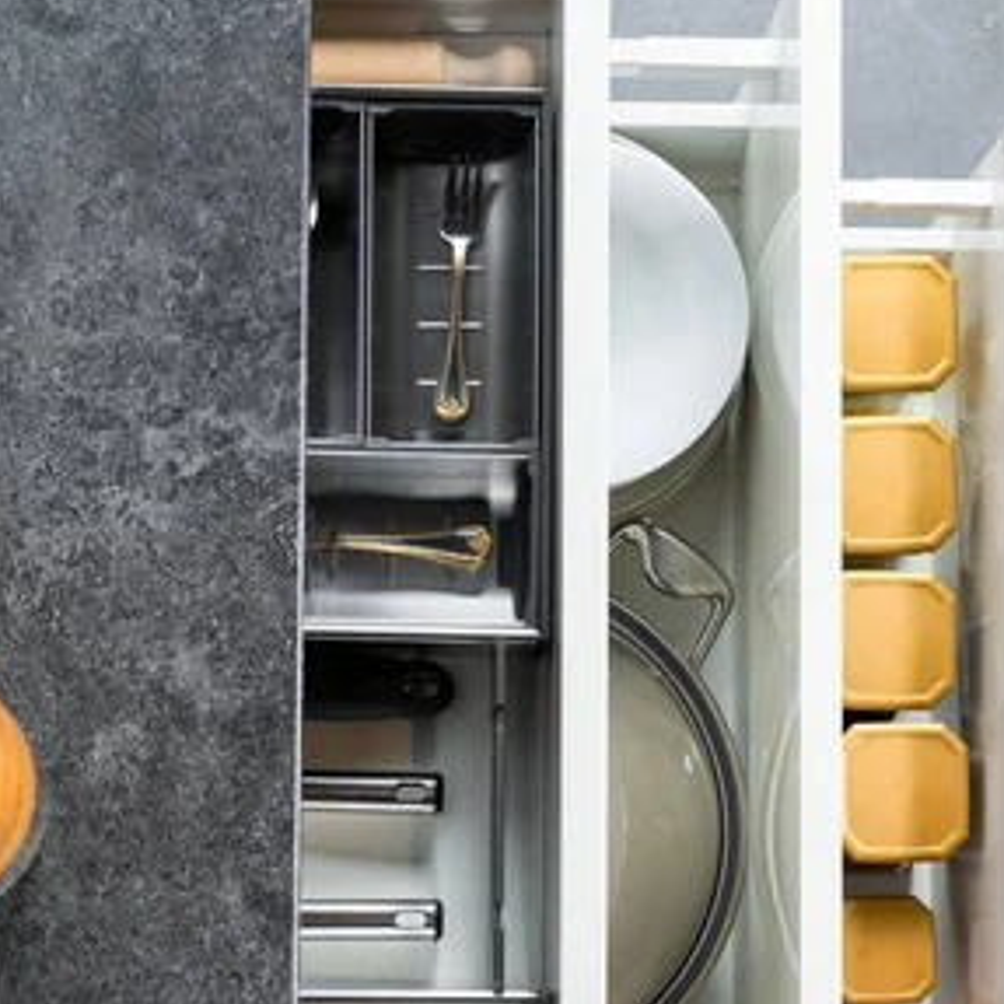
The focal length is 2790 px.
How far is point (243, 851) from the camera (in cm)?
104.7
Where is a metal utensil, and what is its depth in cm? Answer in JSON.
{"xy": [456, 285], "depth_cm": 137.0}
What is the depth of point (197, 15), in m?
1.044
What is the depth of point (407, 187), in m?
1.380
